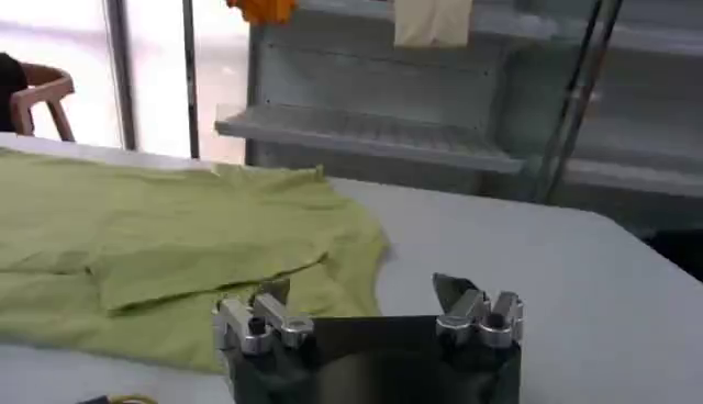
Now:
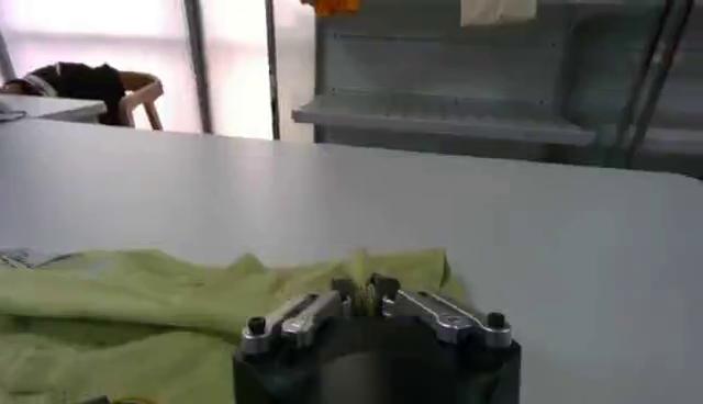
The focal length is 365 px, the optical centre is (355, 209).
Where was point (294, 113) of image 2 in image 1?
[219, 124]
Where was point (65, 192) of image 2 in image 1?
out of view
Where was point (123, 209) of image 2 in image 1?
out of view
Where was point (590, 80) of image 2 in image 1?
[520, 110]
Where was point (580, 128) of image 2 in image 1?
[509, 157]
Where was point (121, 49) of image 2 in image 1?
[26, 38]
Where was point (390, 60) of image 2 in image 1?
[328, 76]
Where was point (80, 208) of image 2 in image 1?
out of view
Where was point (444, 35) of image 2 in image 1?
[382, 55]
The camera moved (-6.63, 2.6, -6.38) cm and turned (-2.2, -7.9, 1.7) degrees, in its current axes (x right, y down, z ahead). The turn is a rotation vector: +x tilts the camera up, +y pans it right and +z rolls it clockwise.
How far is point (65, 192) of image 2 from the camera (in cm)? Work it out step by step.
In image 1: out of view, so can't triangulate
Estimated depth ~ 41.5 cm
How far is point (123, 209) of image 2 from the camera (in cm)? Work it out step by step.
In image 1: out of view, so can't triangulate
Estimated depth ~ 38.2 cm
